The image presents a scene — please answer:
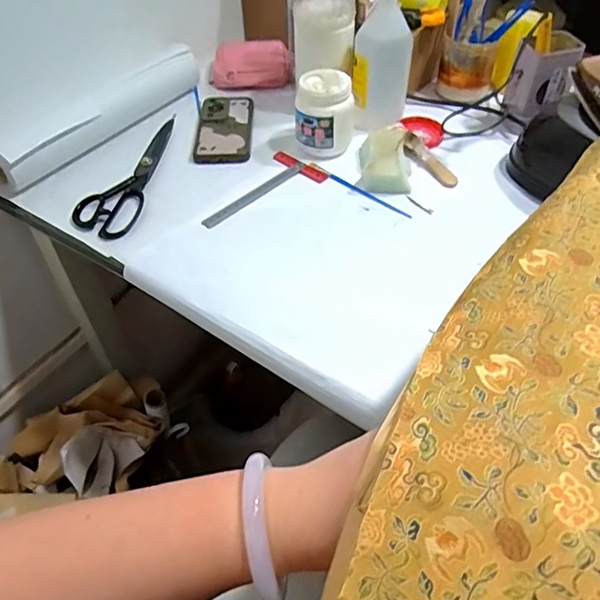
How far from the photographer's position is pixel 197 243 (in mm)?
617

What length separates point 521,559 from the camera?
22.4cm

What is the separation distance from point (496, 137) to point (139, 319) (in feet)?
2.25

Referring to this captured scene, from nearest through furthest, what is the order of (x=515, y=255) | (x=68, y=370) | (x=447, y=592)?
(x=447, y=592), (x=515, y=255), (x=68, y=370)

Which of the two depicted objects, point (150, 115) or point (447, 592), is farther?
point (150, 115)

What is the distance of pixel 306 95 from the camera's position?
67.4cm

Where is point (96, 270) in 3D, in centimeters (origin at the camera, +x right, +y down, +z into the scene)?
(-34.6, -5.0, 89.6)

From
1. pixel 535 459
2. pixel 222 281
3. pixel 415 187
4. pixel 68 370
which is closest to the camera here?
pixel 535 459

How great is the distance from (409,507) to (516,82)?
0.66 meters

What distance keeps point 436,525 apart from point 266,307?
0.41 m

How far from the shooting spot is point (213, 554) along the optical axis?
11.40 inches

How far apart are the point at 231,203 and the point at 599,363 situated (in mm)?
473

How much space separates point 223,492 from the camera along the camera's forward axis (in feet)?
1.01

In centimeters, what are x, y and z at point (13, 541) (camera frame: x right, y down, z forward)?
(-16.5, 13.9, 30.3)

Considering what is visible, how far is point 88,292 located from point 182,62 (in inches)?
16.10

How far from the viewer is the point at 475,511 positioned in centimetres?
23.6

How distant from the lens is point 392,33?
0.68 meters

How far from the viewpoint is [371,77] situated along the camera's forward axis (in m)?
0.72

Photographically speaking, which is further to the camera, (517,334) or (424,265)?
(424,265)

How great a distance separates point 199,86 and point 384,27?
1.091ft

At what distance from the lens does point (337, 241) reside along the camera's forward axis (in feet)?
2.05

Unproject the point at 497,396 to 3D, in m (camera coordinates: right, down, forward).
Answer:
(0.102, 0.050, 0.273)

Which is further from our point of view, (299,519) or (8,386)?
(8,386)
